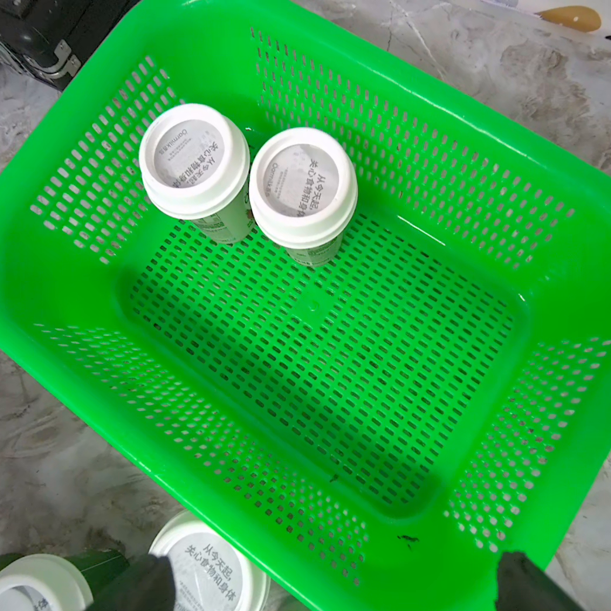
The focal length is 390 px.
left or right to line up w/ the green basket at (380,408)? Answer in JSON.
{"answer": "right"}
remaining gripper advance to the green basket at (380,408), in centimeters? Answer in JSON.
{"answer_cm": 18.5}
